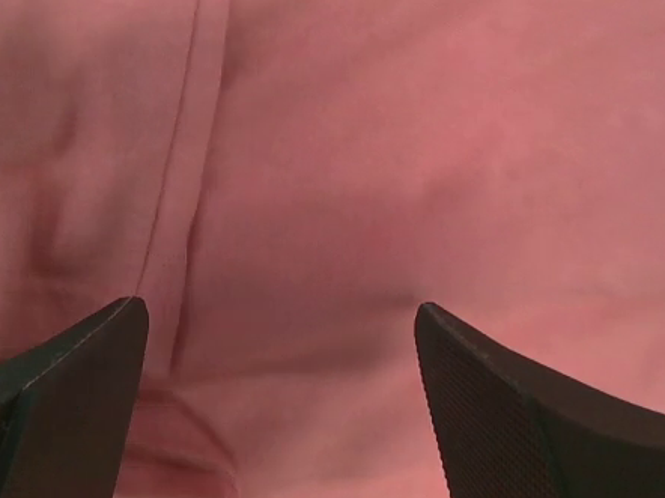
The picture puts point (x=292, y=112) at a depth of 0.157 m.
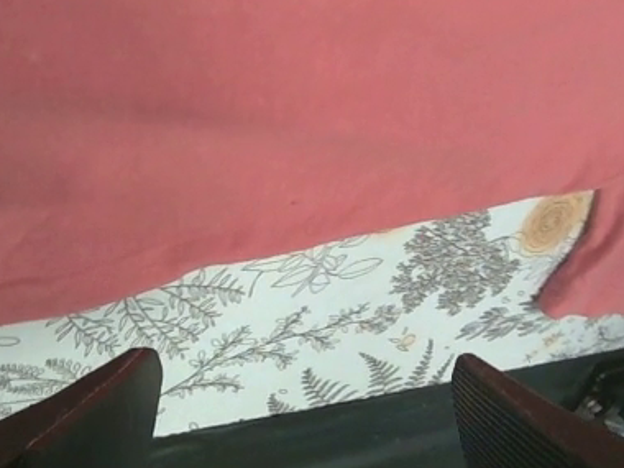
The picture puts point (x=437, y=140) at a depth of 0.239 m.
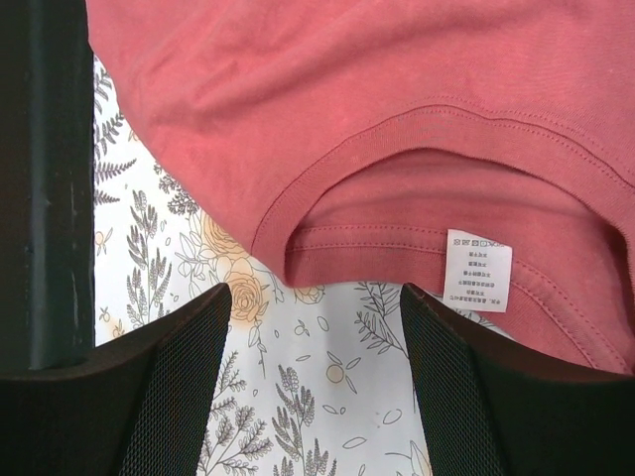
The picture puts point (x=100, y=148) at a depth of 0.255 m.
